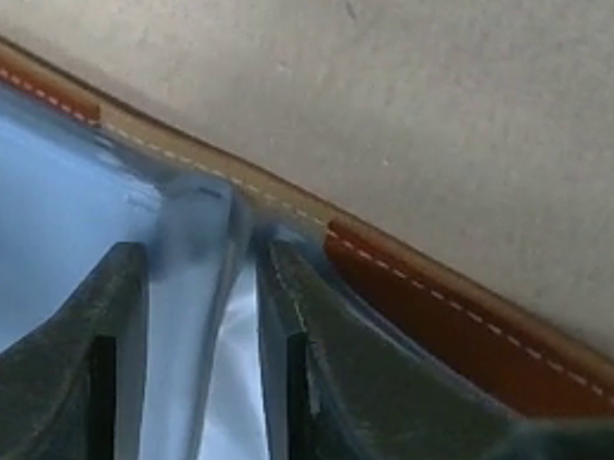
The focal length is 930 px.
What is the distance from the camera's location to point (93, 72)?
0.155 meters

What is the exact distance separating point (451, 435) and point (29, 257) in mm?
105

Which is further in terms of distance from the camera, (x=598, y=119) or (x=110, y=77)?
(x=110, y=77)

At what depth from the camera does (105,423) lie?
93 millimetres

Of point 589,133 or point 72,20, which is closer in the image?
point 589,133

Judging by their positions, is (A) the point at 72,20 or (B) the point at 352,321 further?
(A) the point at 72,20

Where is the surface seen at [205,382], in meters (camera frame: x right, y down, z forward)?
(-0.018, 0.027, 0.166)

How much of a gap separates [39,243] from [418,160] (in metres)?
0.069

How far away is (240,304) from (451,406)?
0.076 m

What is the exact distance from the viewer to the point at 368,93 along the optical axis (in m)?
0.129

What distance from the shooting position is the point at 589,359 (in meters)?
0.131

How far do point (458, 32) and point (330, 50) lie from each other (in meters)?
0.019

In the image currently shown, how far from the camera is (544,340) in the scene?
132 mm

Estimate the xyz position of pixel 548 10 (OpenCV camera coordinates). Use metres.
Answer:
(0.028, -0.026, 0.110)

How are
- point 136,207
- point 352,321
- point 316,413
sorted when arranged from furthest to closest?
point 136,207 → point 352,321 → point 316,413

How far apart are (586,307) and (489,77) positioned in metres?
0.034

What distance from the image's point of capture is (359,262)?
0.465ft

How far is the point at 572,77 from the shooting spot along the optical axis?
113 millimetres

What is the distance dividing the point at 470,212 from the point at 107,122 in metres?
0.063

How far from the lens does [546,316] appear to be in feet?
0.437

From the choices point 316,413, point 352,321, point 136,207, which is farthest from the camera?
point 136,207

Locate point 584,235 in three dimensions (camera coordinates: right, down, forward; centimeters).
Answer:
(3.5, 0.1, 12.3)

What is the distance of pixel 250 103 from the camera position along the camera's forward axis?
0.141 metres
